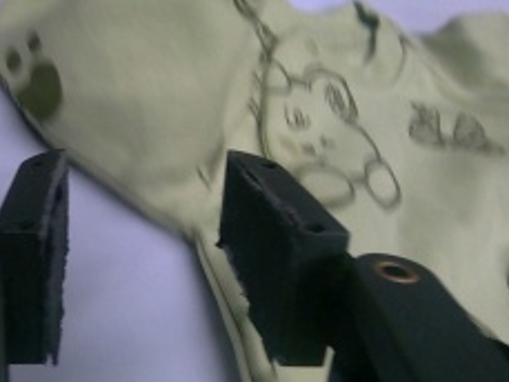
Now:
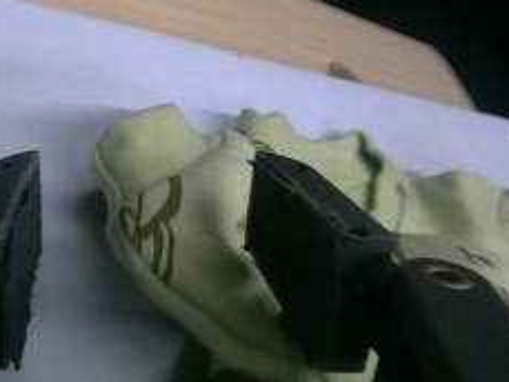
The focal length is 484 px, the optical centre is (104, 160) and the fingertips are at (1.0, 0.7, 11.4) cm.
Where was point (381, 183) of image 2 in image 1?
[379, 37]
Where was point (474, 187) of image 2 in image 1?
[486, 25]
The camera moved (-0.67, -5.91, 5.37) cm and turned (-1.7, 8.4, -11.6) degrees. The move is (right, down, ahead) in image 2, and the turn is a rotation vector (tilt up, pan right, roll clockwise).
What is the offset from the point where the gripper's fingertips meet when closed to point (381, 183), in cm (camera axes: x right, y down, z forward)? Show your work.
Match in image 1: (379, 37)
Lens distortion: small
With the camera's turn undone = (379, 37) rotated by (1.7, -8.4, 11.6) degrees = (312, 78)
Parallax in y = 78 - 183 = -105 px
Pixels from centre = 78 - 160 = -82 px
Depth = (focal length × move down - pixels from centre × move ahead) / parallax = (484 × (-5.91) - (-82) × 5.37) / (-105) = (-2860.44 - (-440.34)) / (-105) = -2420.1 / (-105) = 23.0 cm
Right of the camera = (x - centre x) × depth / focal length = (381 - 104) × 23.0 / 484 = 13.2 cm
Down from the camera = (y - centre y) × depth / focal length = (183 - 160) × 23.0 / 484 = 1.1 cm
From the fingertips = (right, down, depth) - fingertips = (13.2, 1.1, 23.0) - (1.0, 0.7, 11.4) = (12.2, 0.4, 11.6) cm
Is that point where the fingertips would close? no
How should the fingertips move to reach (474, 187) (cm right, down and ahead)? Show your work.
Match in image 1: (486, 25)
Lens distortion: small
With the camera's turn undone = (486, 25) rotated by (1.7, -8.4, 11.6) degrees = (402, 89)
Parallax in y = 89 - 187 = -98 px
Pixels from centre = 89 - 160 = -71 px
Depth = (focal length × move down - pixels from centre × move ahead) / parallax = (484 × (-5.91) - (-71) × 5.37) / (-98) = (-2860.44 - (-381.27)) / (-98) = -2479.17 / (-98) = 25.3 cm
Right of the camera ≈ 19.6 cm
Down from the camera ≈ 1.4 cm
From the fingertips = (right, down, depth) - fingertips = (19.6, 1.4, 25.3) - (1.0, 0.7, 11.4) = (18.6, 0.7, 13.9) cm
Is that point where the fingertips would close? no
